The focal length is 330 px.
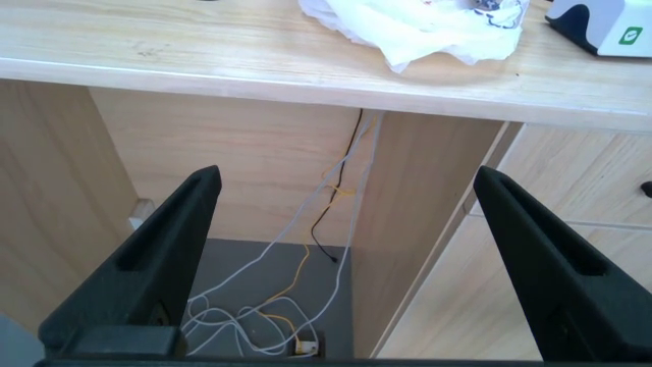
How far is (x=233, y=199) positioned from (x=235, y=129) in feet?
0.928

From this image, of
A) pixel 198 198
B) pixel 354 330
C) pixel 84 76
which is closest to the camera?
pixel 198 198

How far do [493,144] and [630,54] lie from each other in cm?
18.9

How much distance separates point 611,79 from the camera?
32.9cm

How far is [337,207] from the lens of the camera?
111.0 centimetres

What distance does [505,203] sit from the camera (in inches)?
4.38

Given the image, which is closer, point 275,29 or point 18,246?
point 275,29

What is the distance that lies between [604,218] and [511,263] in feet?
1.244

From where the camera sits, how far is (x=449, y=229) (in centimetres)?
42.8

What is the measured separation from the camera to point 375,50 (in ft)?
1.072

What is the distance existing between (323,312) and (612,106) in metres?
0.991

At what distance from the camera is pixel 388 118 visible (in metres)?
0.788

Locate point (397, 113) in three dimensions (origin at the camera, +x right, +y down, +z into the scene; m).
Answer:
(0.158, -0.165, 0.723)

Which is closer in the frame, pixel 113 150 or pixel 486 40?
pixel 486 40

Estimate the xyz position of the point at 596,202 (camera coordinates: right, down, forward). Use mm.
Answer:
(296, 12, 363)

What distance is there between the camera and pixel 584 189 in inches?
13.72

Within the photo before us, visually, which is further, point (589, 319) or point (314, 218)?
point (314, 218)

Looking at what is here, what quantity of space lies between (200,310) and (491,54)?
1108mm

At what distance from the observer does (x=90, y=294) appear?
0.242ft

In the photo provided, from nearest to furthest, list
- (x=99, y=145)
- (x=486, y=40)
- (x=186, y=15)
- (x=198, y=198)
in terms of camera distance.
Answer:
(x=198, y=198)
(x=486, y=40)
(x=186, y=15)
(x=99, y=145)

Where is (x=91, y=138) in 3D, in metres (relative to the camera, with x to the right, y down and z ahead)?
(-0.601, -0.136, 0.865)

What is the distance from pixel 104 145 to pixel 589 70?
104.6 cm

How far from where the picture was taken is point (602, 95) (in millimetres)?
302
